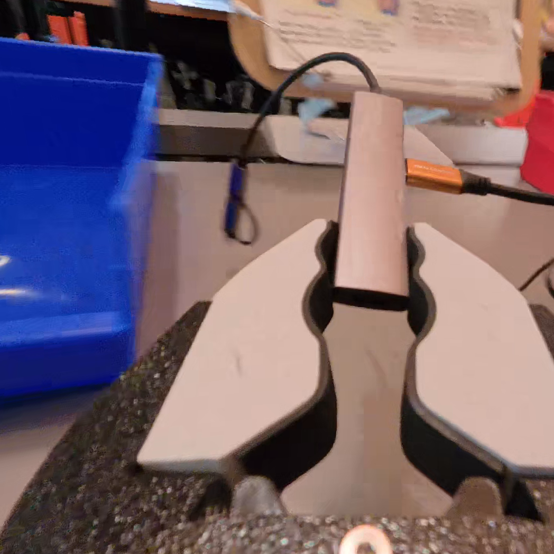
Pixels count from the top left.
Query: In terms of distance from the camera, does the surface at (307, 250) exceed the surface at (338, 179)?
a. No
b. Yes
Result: a
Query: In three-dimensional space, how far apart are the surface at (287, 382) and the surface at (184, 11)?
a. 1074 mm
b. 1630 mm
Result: b
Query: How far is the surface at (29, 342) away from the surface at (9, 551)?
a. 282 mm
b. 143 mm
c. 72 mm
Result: b
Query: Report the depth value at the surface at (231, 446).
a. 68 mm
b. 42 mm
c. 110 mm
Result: a
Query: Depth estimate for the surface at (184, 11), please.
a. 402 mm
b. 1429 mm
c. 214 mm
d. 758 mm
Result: b
